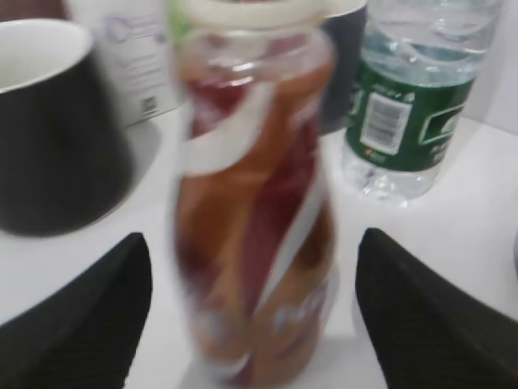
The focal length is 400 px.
Which side of the bottle at <425, 48>, right or left in the camera view, faces away from the cup? -> Right
If the camera were level and pointing due north, would the cup be toward the west or east? -> West
If a curtain were drawn across the photo starting from the right edge, would the bottle at <425, 48> be hidden before the centre is? -> Yes
In a y-up frame laid over the photo, is the y component of the offset vector from the bottle at <425, 48> toward the cup negative or positive? -> Negative
